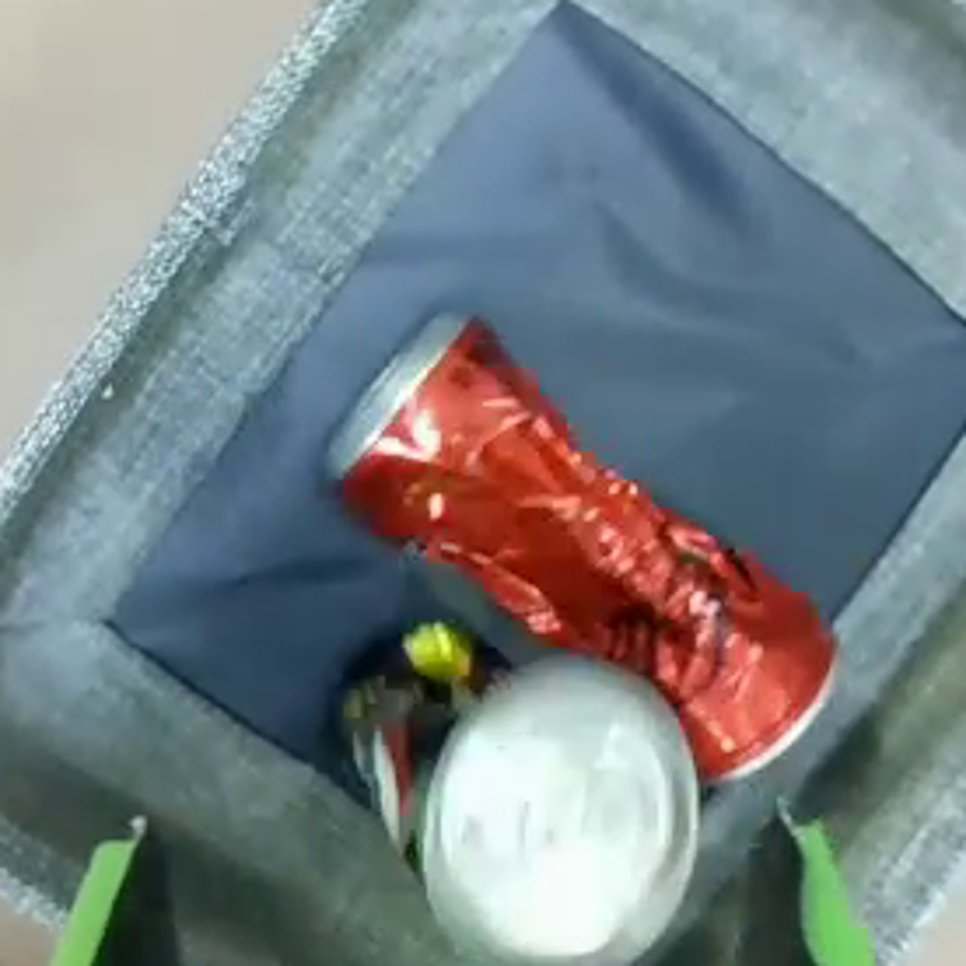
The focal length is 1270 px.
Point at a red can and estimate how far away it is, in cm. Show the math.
Position in the image: (582, 551)
Edge pixels: (387, 394), (794, 737)
Apparent size = √((794 − 387)² + (737 − 394)²) = 532 px
Actual size ≈ 12.4 cm
Depth = focal length × actual size ÷ apparent size = 1270 × 12.4 ÷ 532 = 29.6 cm
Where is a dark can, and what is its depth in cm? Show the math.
Position in the image: (530, 803)
Edge pixels: (410, 859), (670, 715)
Apparent size = √((670 − 410)² + (859 − 715)²) = 297 px
Actual size ≈ 5.3 cm
Depth = focal length × actual size ÷ apparent size = 1270 × 5.3 ÷ 297 = 22.7 cm
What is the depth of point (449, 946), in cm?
33.0
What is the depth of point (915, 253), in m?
0.321
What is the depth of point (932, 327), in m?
0.324
